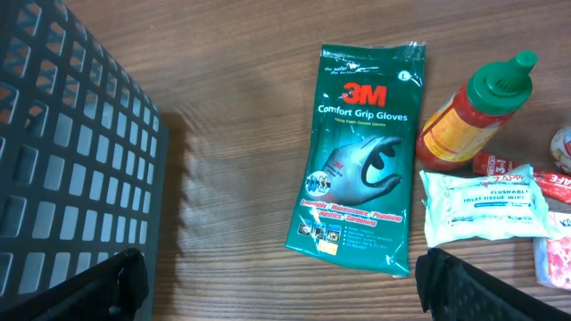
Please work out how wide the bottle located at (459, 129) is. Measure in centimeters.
about 4.7 centimeters
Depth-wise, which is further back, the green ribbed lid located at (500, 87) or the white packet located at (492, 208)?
the white packet
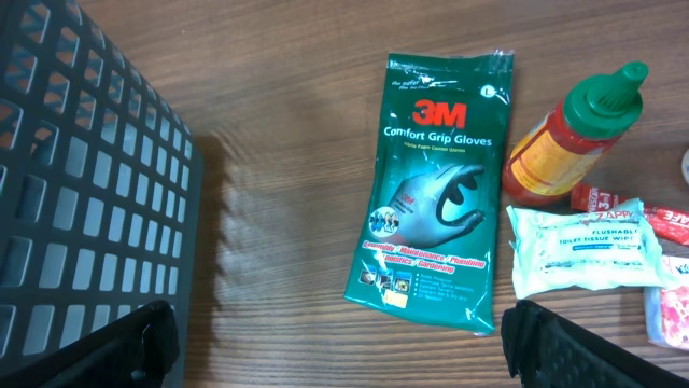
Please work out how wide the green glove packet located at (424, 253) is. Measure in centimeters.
about 12.5 centimeters
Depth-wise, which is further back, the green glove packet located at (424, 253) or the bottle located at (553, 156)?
the green glove packet
